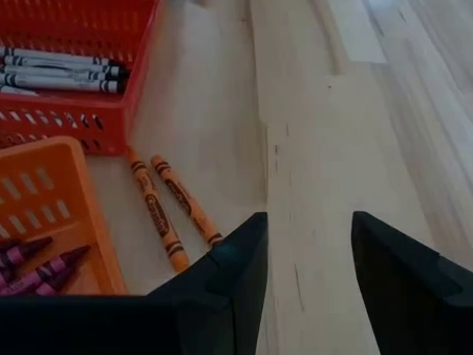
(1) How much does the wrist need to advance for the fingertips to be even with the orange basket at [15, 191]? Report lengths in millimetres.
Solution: 50 mm
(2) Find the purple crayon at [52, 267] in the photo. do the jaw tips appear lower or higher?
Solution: higher
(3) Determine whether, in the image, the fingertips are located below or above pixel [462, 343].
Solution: above
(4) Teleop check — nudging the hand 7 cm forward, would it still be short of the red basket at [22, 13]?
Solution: yes
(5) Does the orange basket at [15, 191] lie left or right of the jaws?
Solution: left
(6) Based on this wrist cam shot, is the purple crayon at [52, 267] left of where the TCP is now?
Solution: yes
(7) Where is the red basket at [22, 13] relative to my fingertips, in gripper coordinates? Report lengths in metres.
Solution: left 0.190 m / up 0.074 m / forward 0.167 m
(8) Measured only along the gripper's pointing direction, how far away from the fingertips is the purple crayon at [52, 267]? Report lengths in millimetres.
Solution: 44 mm
